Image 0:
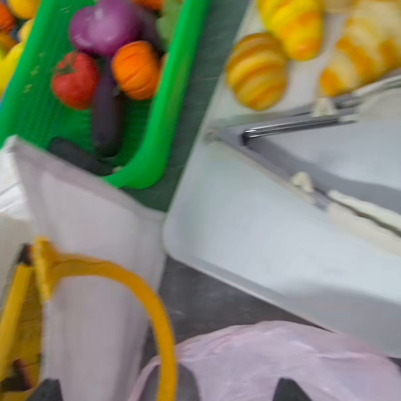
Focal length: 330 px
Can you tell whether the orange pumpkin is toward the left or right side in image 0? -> left
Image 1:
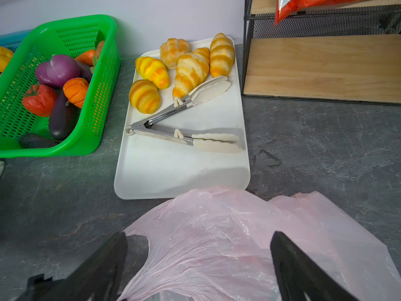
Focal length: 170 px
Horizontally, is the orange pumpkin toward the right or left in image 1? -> left
